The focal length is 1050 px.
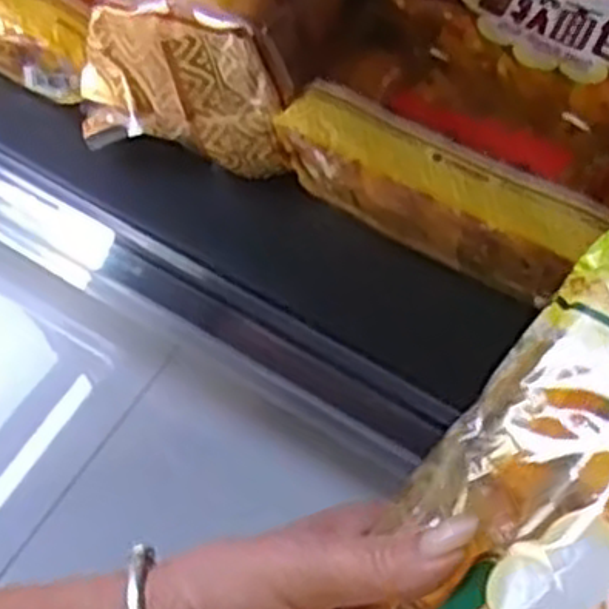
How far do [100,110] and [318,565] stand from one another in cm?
29.3

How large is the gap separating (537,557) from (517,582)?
0.010m

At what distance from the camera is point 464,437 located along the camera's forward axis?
0.368 metres

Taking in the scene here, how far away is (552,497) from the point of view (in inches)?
13.45

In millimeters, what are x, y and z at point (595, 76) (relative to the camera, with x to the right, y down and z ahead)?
(140, -110, 502)

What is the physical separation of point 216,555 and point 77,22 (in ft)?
0.979

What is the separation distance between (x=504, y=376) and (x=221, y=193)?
247 mm

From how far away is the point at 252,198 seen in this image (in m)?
0.569

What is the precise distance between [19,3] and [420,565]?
36.3 cm

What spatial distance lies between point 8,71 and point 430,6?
23.6cm

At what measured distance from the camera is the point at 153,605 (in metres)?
0.362

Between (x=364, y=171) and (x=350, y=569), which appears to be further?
(x=364, y=171)

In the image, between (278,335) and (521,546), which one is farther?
(278,335)

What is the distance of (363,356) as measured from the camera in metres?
0.538

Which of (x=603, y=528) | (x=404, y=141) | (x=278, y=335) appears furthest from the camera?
(x=278, y=335)

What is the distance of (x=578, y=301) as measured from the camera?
1.207ft

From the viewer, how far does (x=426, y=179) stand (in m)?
0.490

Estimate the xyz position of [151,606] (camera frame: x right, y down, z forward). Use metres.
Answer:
(-0.051, 0.101, 0.362)

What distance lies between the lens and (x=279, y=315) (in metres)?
0.547

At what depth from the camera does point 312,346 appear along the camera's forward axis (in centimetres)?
54.6

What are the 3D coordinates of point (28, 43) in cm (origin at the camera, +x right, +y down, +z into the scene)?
(-14.5, -13.7, 54.1)

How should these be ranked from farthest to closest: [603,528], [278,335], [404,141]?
1. [278,335]
2. [404,141]
3. [603,528]

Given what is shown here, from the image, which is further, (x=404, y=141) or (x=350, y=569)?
(x=404, y=141)
